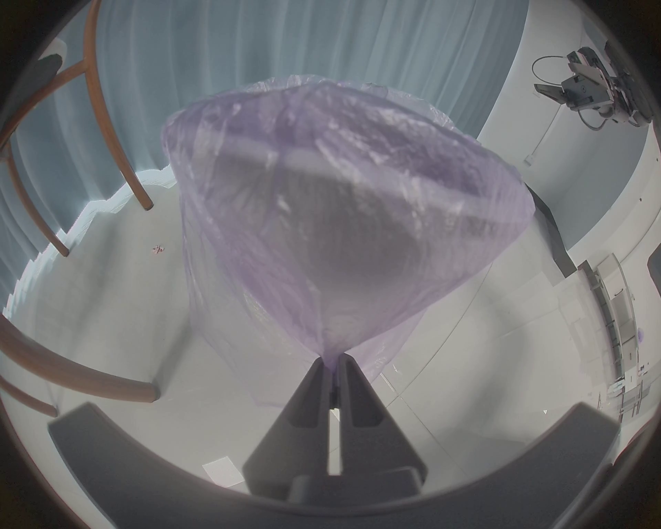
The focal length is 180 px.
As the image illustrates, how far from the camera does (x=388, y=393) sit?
208 mm

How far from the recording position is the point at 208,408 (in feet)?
0.53

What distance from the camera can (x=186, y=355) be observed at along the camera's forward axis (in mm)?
191

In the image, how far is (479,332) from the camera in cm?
27.6

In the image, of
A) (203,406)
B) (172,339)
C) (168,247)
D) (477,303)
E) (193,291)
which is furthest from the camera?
(477,303)

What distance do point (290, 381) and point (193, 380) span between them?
0.438 ft

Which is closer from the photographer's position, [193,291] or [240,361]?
[240,361]

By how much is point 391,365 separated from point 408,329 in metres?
0.07

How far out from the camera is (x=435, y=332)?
0.27 metres

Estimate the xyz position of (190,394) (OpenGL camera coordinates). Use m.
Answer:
(-0.185, -0.171, -0.165)

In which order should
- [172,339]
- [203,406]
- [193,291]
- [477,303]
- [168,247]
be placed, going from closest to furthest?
[203,406], [172,339], [193,291], [168,247], [477,303]

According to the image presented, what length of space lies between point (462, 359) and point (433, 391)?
3.34 inches

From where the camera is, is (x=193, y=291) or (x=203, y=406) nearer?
(x=203, y=406)

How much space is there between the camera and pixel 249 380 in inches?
7.63

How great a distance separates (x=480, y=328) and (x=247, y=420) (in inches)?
16.87

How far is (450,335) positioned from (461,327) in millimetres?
35

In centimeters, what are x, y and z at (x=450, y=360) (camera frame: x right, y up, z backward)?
(20.2, -16.0, -24.2)

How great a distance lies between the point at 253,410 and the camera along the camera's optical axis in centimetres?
17.5

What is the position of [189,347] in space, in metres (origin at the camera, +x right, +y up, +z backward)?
(-0.200, -0.117, -0.198)

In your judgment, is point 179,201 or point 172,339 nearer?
point 172,339

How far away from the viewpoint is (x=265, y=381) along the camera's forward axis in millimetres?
198

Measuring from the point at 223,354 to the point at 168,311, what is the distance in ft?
0.40

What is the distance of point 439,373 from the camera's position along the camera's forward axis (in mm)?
229
